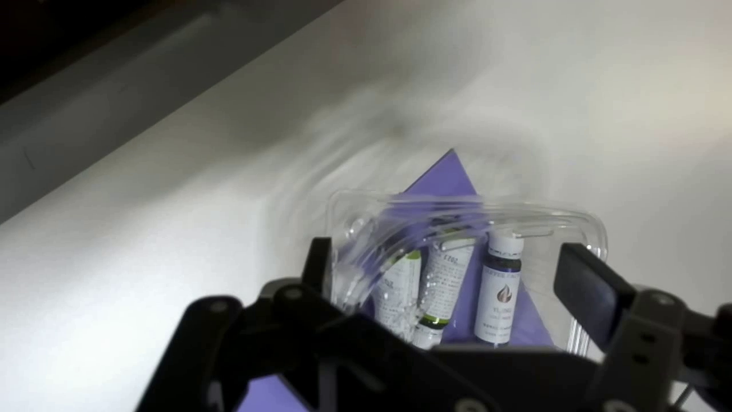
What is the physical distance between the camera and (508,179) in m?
0.29

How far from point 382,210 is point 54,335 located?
167 millimetres

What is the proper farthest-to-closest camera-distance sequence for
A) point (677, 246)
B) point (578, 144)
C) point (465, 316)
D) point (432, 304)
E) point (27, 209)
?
point (677, 246) → point (578, 144) → point (465, 316) → point (432, 304) → point (27, 209)

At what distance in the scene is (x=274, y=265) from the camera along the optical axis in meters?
0.22

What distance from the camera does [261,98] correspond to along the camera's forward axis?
204 millimetres

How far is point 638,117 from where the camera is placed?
352 mm

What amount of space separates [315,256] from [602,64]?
29.1 cm

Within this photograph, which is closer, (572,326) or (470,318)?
(470,318)

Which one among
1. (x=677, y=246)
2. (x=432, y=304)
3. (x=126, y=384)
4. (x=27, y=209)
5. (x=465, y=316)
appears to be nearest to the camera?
(x=27, y=209)

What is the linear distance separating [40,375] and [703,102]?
0.53 metres

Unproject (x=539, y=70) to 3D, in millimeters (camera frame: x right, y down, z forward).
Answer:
(117, -93, 287)

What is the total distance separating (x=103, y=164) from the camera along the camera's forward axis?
17.8 cm

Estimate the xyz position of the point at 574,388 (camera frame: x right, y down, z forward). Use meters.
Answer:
(0.042, 0.037, 0.085)

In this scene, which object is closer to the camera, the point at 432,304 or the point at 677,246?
the point at 432,304

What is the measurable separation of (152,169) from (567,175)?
0.28 m

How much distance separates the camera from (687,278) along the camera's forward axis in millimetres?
451

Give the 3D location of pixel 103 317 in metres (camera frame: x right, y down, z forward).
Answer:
(-0.119, 0.050, 0.190)

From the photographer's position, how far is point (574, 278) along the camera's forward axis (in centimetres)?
14.6

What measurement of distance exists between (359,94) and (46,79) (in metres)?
0.14

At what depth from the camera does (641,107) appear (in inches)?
13.81

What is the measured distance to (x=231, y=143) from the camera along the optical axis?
0.20 metres

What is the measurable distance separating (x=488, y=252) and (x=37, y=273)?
0.799 feet

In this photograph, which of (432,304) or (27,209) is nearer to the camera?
(27,209)
